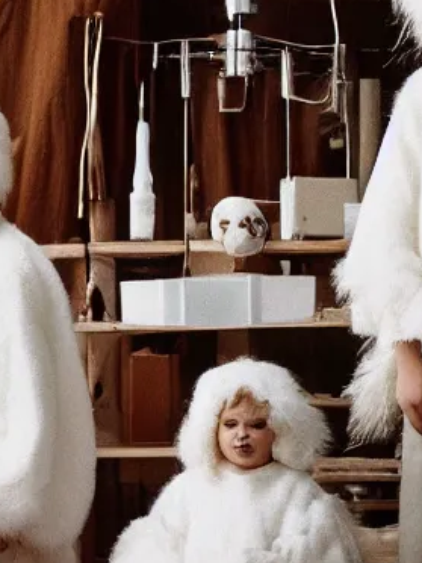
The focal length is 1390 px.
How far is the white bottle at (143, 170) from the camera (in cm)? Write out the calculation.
Opposite edges: (142, 81), (142, 240)
Real size ≈ 25.3 cm
Size in the image = 240 - 81 = 159 px
Depth = focal length · real size / size in the image = 1390 · 25.3 / 159 = 221.2 cm
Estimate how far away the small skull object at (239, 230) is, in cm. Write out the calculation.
Opposite edges: (239, 196), (239, 257)
Real size ≈ 9.4 cm
Size in the image = 257 - 196 = 61 px
Depth = focal length · real size / size in the image = 1390 · 9.4 / 61 = 214.2 cm
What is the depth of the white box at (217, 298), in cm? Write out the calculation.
Opposite edges: (120, 305), (315, 298)
Real size ≈ 29.9 cm
Size in the image = √((315 - 120)² + (305 - 298)²) = 195 px
Depth = focal length · real size / size in the image = 1390 · 29.9 / 195 = 213.1 cm
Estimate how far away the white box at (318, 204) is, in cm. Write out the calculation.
Opposite edges: (279, 201), (357, 201)
Real size ≈ 12.3 cm
Size in the image = 357 - 279 = 78 px
Depth = focal length · real size / size in the image = 1390 · 12.3 / 78 = 219.2 cm
